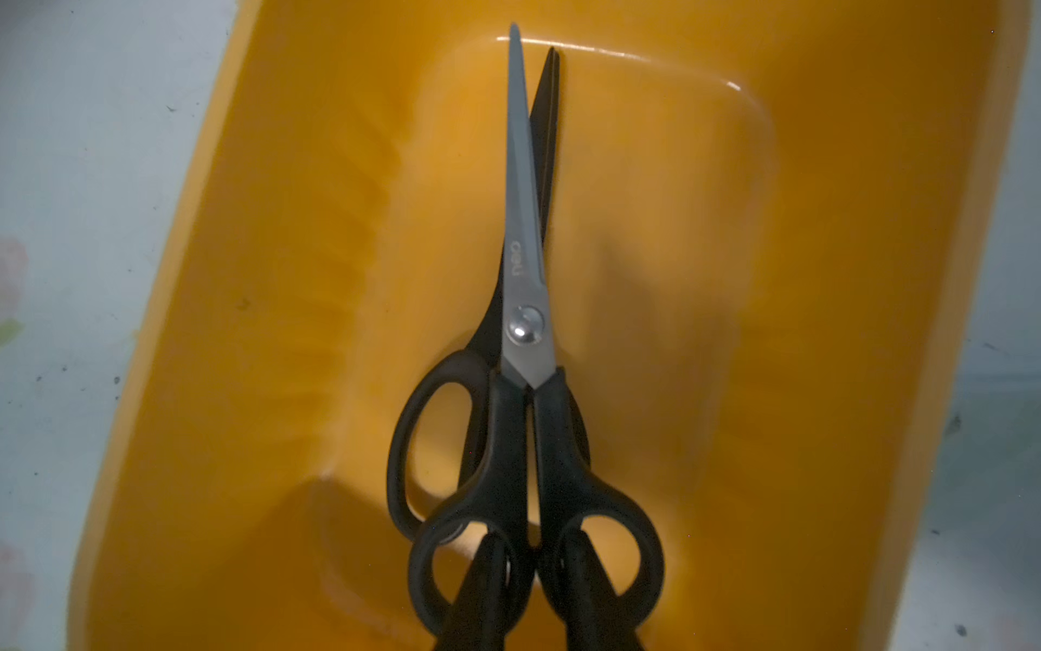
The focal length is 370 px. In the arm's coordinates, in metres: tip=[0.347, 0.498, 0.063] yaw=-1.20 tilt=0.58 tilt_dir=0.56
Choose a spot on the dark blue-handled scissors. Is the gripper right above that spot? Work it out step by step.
Dark blue-handled scissors: pixel (526, 383)
Going straight down, the gripper lands at: (524, 541)
Offset right in the picture: about 0.001 m
Offset up in the picture: about 0.039 m
Picture right, in the arm's axes = (cos(yaw), sin(yaw)) = (cos(-1.20), sin(-1.20)) = (0.362, -0.932)
Picture up, in the arm's axes = (-sin(yaw), cos(yaw)) = (0.932, 0.362)
Move = offset right * picture right + offset up * picture up = 0.001 * (0.362, -0.932) + 0.039 * (0.932, 0.362) = (0.037, 0.013) m
New position = tip + move = (0.347, 0.498) + (0.037, 0.013) = (0.384, 0.511) m
Distance to move = sqrt(0.037^2 + 0.013^2) = 0.039 m
Lined up (within 0.02 m)? 0.039 >= 0.02, so no
